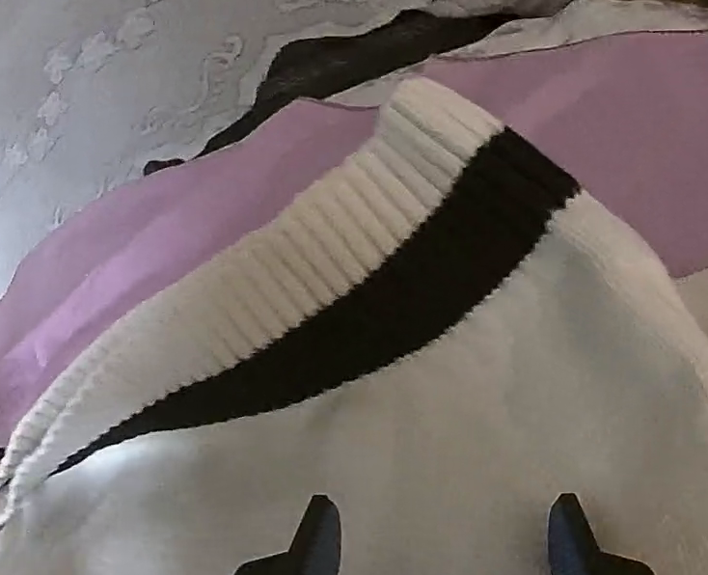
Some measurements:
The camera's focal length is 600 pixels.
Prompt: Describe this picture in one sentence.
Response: A cream knitted garment with a ribbed edge and a black band lies over pink and dark fabric on a pale embroidered surface, with two dark gripper fingers at the bottom.

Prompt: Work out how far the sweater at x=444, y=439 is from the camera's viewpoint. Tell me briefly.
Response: Approximately 14.7cm.

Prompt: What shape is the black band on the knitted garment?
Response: It is a curved band that tapers to a point on the left.

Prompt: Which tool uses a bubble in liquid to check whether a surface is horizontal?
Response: A spirit level

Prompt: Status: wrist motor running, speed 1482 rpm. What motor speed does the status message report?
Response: The reported motor speed is 1482 rpm.

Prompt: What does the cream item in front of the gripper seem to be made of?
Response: It seems to be made of knitted yarn.

